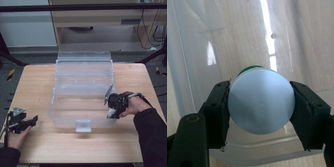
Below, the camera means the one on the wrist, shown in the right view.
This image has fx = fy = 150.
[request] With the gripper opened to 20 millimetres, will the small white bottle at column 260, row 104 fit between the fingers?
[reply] no
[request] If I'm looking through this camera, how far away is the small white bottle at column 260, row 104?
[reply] 89 millimetres
